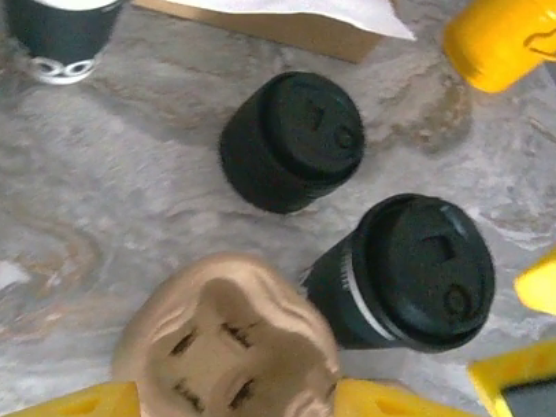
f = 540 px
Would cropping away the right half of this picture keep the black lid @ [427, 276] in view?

No.

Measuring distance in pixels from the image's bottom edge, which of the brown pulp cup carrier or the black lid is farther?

The black lid.

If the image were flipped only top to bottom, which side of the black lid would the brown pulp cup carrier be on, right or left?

Left.

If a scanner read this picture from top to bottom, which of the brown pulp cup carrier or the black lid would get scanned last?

The brown pulp cup carrier.

